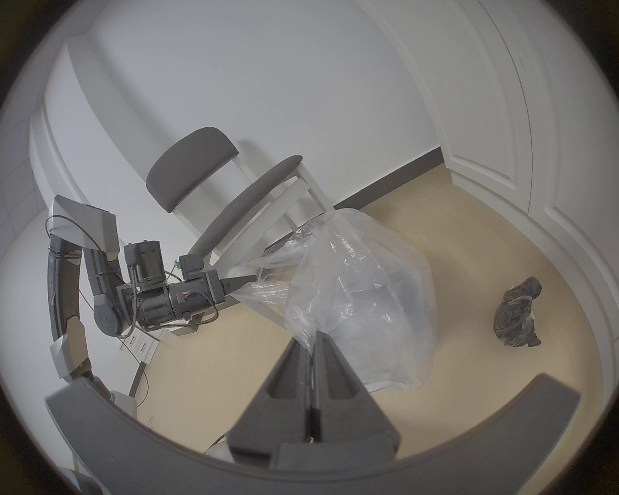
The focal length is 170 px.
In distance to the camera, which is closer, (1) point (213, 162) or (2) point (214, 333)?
(1) point (213, 162)

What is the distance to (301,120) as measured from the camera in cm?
62.9

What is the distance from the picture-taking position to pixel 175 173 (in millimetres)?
512

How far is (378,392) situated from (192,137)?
1054 mm

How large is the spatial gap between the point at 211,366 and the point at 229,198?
36.46 inches

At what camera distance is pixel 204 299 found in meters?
0.222

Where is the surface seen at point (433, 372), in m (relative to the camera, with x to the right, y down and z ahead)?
(0.268, 0.269, 0.257)

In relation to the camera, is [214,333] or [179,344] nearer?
[214,333]

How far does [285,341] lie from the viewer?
0.580 meters

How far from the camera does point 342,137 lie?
672mm

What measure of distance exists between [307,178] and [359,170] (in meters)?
0.449

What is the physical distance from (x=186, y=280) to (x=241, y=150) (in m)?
0.734

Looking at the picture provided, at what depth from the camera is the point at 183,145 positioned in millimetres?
515

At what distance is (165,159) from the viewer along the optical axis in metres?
0.489

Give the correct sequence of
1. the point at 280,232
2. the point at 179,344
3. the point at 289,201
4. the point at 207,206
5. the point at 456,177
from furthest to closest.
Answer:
the point at 179,344 → the point at 280,232 → the point at 207,206 → the point at 456,177 → the point at 289,201

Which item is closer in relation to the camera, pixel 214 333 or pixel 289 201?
pixel 289 201

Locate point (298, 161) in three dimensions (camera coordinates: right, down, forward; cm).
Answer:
(-3.0, -21.9, 39.6)

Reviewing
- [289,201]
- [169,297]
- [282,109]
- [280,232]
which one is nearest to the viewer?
[169,297]

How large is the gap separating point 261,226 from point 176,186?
0.466 meters

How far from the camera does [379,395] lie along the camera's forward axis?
29.0 centimetres

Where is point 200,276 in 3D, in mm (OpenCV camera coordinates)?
(-167, 44, 225)

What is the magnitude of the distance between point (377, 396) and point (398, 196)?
2.626ft

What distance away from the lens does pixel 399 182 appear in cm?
78.1
